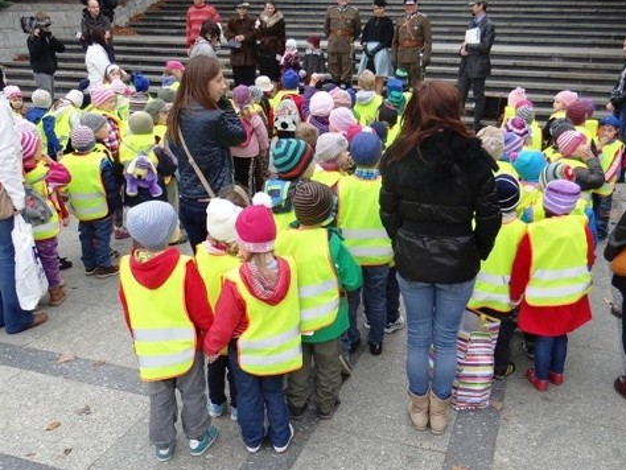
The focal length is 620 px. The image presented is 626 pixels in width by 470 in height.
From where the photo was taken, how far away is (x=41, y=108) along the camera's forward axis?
7244 millimetres

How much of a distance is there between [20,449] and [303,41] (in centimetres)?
1359

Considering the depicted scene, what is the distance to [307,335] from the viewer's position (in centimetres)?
351

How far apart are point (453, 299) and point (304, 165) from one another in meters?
1.33

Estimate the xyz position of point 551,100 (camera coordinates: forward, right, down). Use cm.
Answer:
(1148, 451, -254)

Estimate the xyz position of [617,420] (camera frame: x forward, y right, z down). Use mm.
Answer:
(3648, 1838, 1120)

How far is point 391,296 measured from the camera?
4.76 m

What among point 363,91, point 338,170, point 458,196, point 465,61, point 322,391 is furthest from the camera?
point 465,61

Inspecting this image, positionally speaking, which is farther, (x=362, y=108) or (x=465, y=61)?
(x=465, y=61)

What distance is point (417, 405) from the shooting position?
362 cm

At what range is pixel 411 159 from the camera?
9.99ft

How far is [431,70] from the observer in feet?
43.4

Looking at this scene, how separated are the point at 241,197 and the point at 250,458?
1.55 m

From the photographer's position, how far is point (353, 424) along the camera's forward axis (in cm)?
370

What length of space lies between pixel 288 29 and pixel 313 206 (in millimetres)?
14485

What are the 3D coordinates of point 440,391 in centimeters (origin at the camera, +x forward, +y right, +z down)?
(354, 74, 91)

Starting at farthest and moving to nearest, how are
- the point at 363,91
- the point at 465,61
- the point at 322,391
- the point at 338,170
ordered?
the point at 465,61 → the point at 363,91 → the point at 338,170 → the point at 322,391

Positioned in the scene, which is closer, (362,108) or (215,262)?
(215,262)

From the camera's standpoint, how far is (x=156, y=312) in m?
3.16

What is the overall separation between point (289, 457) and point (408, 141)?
6.05 feet

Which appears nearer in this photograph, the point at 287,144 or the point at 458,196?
the point at 458,196

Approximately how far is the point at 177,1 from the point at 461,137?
18.7 metres

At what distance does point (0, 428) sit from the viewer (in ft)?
12.3
